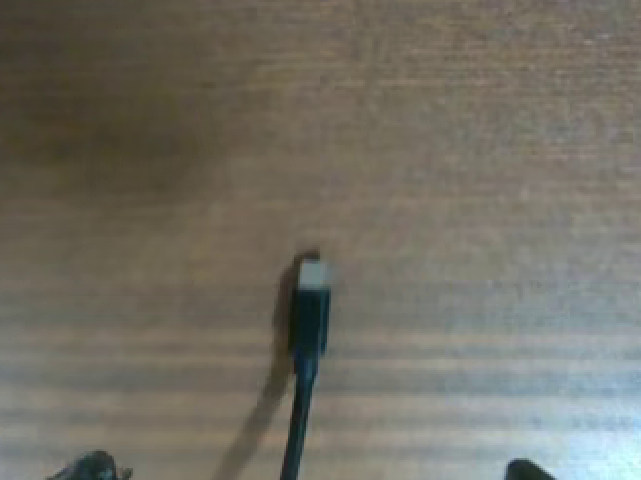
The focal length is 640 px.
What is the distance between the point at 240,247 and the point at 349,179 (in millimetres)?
36

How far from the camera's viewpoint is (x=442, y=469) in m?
0.183

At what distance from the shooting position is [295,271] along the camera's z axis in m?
0.179

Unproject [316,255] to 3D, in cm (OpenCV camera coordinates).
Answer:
(-0.1, 0.4, 17.9)

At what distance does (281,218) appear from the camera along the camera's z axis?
17.8 cm

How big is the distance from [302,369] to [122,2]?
0.112 m

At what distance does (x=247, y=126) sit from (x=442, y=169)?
0.055 m

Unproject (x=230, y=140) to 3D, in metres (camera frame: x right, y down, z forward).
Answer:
(-0.025, -0.028, 0.176)

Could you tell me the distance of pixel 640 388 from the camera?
181 millimetres

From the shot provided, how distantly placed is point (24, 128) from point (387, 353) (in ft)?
0.392

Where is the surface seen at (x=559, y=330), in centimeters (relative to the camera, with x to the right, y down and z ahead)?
(6.8, 2.6, 17.9)

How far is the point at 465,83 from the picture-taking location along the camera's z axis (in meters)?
0.175

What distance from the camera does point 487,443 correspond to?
0.597 ft

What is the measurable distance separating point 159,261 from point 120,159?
0.099 ft

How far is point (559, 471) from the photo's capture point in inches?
7.18

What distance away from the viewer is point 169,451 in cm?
18.2

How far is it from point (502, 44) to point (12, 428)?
0.578 ft

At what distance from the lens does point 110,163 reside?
177 millimetres
